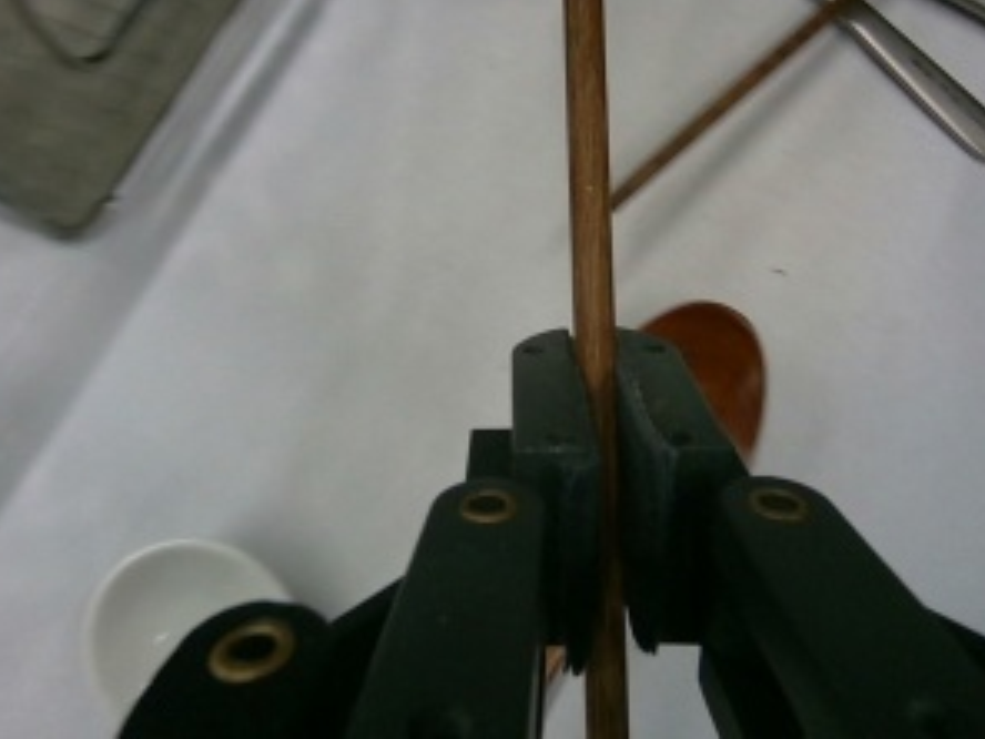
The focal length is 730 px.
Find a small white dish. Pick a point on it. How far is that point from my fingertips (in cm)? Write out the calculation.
Where the fingertips would meet: at (590, 388), depth ≈ 11.4 cm
Small white dish: at (184, 580), depth ≈ 15.4 cm
Forward = object depth − fingertip depth = 15.4 − 11.4 = 4.0 cm
Right of the fingertips ≈ -8.3 cm
Down from the fingertips ≈ 4.4 cm
Distance = √(forward² + right² + down²) = √(4.0² + (-8.3)² + 4.4²) = 10.2 cm
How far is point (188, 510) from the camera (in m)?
0.17
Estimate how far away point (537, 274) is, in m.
0.19
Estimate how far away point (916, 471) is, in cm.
17.6
